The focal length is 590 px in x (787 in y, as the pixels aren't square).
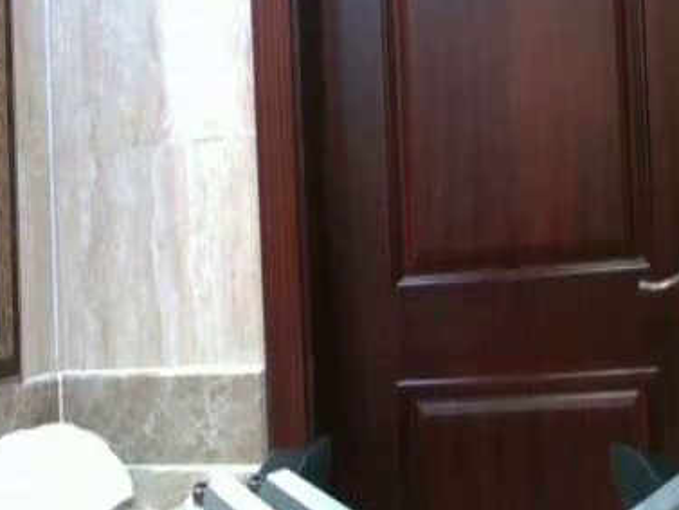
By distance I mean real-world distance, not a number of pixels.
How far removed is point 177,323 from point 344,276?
0.282m

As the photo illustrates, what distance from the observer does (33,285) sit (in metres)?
1.065

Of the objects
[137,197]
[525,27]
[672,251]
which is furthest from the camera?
[137,197]

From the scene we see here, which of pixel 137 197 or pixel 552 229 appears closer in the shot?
pixel 552 229

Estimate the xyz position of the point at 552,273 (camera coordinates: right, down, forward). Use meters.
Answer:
(0.356, 0.022, 0.941)

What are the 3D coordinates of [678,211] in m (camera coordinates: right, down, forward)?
(0.552, -0.054, 0.880)

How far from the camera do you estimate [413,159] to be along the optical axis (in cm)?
101.7

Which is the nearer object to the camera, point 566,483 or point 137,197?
point 566,483

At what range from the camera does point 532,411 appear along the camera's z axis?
3.099ft

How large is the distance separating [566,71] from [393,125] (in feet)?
1.002

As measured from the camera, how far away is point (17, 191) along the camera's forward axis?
1007mm

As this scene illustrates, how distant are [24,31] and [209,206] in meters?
0.390

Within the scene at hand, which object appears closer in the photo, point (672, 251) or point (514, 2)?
point (672, 251)

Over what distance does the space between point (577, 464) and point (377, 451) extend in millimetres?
341

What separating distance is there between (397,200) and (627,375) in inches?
17.68

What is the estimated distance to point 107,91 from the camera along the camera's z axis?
3.570ft

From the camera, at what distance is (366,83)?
1.044 m

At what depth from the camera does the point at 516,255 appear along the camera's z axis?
96.1 centimetres

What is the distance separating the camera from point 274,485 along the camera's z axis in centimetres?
15.1

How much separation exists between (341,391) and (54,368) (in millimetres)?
481

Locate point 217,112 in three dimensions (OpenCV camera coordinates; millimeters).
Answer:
(-199, -179, 1029)

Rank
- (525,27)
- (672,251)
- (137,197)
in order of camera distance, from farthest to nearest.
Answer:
(137,197), (525,27), (672,251)

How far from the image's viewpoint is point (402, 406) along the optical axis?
101.1cm
